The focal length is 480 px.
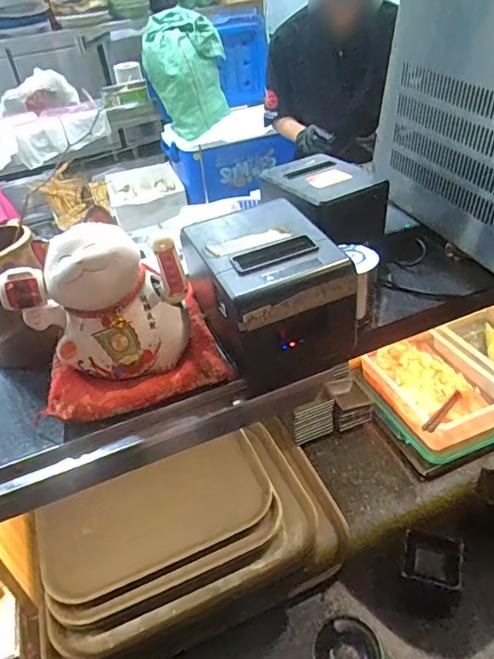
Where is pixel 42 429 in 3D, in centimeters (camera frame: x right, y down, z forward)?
(-22.1, 10.7, 52.2)

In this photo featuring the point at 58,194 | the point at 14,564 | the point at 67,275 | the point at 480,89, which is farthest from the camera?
the point at 58,194

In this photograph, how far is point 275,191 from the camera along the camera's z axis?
69.8 cm

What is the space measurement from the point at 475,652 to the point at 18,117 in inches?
101.02

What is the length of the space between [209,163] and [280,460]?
1784 mm

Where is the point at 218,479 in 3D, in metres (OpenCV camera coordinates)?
(-0.046, 0.241, 0.778)

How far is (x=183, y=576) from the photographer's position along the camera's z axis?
2.245 feet

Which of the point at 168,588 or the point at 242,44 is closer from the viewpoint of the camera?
the point at 168,588

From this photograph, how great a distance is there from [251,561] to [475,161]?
619mm

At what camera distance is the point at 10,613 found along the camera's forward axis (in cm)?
66.7

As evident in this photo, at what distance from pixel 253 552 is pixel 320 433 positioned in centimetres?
24.0

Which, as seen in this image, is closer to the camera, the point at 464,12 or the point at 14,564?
the point at 464,12

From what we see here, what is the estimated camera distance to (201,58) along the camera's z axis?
7.253 feet

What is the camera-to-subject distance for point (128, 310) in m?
0.516

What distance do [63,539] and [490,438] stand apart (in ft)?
2.312

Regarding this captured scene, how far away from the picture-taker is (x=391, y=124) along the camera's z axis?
735 millimetres

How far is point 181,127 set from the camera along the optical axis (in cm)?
221.8

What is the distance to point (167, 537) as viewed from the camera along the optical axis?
0.735 metres

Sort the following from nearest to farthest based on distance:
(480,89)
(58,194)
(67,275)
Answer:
(67,275) → (480,89) → (58,194)

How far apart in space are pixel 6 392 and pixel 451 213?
2.080 ft

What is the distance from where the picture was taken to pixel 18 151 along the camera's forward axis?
7.469ft

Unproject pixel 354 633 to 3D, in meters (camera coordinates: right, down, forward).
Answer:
(0.127, 0.361, 0.575)

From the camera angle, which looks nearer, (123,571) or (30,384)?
(30,384)
